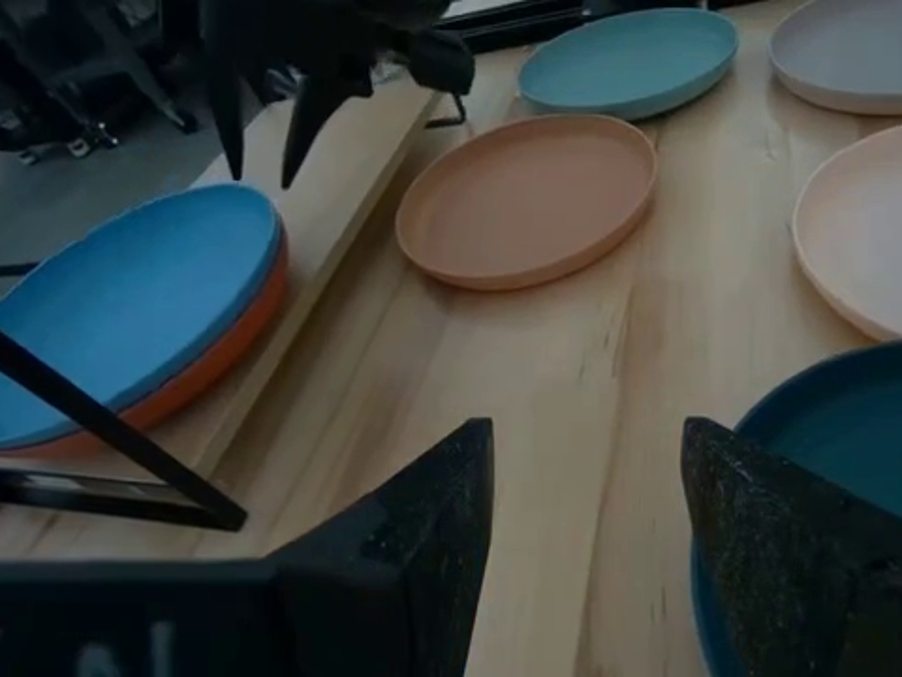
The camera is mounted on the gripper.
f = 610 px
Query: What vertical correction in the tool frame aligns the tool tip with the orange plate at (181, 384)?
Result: 6.1 centimeters down
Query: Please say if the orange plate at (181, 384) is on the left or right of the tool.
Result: left
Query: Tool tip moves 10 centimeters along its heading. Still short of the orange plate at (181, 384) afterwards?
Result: yes
